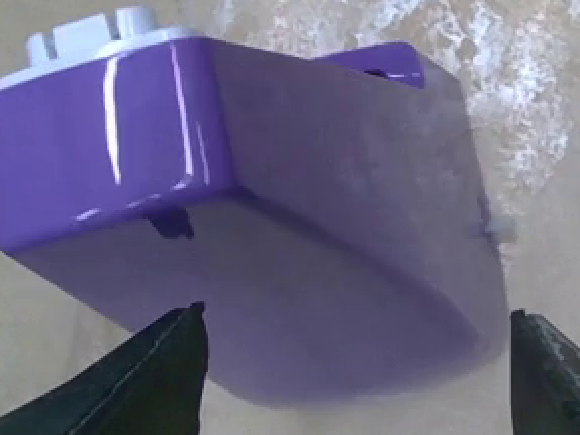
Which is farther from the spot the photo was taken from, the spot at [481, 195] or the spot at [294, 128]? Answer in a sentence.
The spot at [481, 195], it's more distant.
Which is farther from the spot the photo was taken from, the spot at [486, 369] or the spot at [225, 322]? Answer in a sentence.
The spot at [486, 369], it's more distant.
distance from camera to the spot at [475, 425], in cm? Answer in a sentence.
The depth is 30 cm.
